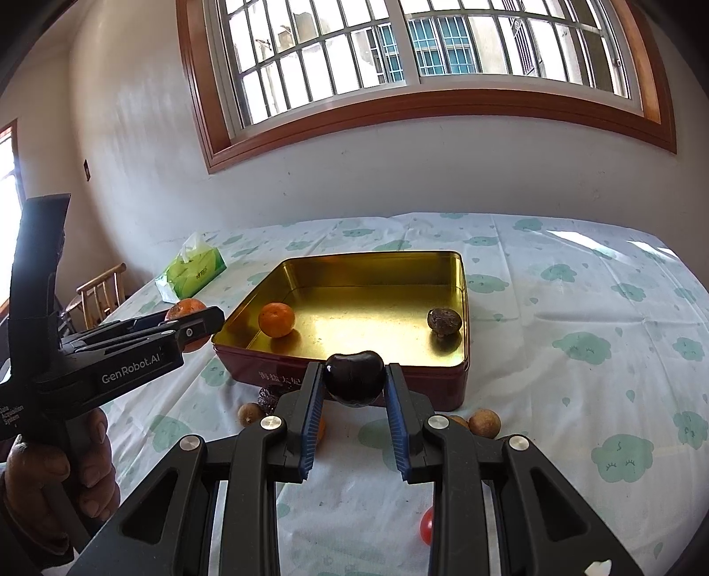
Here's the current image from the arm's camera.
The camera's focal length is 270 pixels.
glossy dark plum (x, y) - (x=353, y=384)
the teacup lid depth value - Not found.
